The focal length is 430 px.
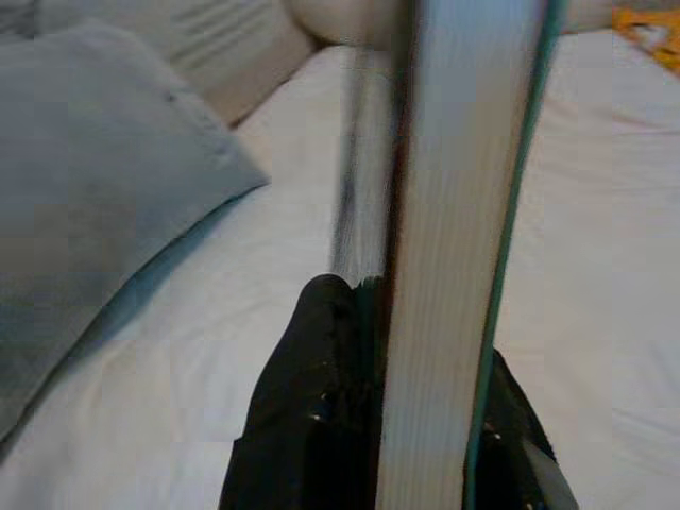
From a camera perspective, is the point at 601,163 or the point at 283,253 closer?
the point at 283,253

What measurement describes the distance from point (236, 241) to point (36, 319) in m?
0.188

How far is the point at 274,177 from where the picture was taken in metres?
0.547

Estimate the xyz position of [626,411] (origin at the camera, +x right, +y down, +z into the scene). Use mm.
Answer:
(189, 107, 287)

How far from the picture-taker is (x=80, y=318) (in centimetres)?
34.2

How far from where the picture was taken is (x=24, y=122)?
0.322 meters

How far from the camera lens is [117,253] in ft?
1.197

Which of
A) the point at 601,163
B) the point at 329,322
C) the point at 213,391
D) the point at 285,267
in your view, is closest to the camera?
the point at 329,322

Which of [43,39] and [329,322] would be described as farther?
[43,39]

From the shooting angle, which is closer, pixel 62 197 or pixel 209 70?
pixel 62 197

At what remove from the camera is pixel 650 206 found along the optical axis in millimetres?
470

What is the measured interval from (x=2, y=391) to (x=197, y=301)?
14.6cm

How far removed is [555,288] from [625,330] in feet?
0.202

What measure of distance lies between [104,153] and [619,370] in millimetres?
438

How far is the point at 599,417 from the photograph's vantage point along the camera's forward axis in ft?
0.934

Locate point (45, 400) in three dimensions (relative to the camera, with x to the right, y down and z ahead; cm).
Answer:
(-21.8, 11.0, 31.6)

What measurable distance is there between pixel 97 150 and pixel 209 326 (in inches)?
6.85

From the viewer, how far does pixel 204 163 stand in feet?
1.516

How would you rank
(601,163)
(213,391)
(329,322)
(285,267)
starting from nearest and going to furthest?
(329,322), (213,391), (285,267), (601,163)

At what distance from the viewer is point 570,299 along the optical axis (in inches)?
14.51

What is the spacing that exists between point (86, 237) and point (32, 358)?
0.096 m

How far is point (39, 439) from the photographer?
0.294 meters

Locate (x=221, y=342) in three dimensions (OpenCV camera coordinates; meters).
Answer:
(-0.096, 0.073, 0.345)
